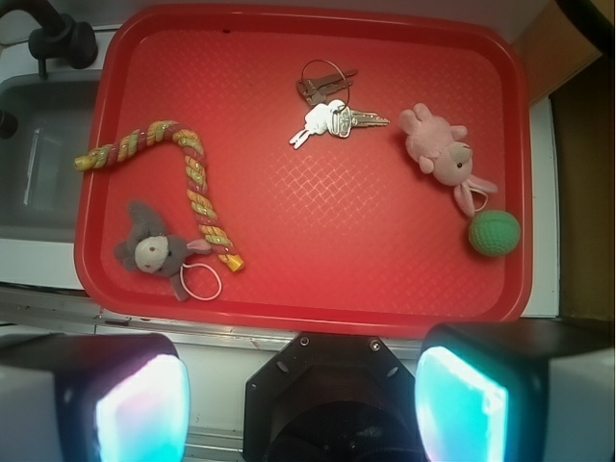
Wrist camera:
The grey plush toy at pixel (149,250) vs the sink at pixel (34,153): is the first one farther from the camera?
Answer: No
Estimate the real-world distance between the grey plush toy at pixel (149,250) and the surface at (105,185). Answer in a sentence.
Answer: A straight line from the grey plush toy at pixel (149,250) to the surface at (105,185) would be 100 millimetres long.
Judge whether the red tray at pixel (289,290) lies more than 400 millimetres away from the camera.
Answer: No
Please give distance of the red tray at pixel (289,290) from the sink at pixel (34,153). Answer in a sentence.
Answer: The 3D distance between the red tray at pixel (289,290) and the sink at pixel (34,153) comes to 303 millimetres.
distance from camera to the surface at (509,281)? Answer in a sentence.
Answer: The distance from the camera to the surface at (509,281) is 275 millimetres.
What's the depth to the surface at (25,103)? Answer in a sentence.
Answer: The surface at (25,103) lies at roughly 318 millimetres from the camera.
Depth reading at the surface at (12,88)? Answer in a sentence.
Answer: Seen from the camera, the surface at (12,88) lies at a depth of 320 millimetres.
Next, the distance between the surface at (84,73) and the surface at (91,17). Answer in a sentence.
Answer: The straight-line distance between the surface at (84,73) and the surface at (91,17) is 60 millimetres.
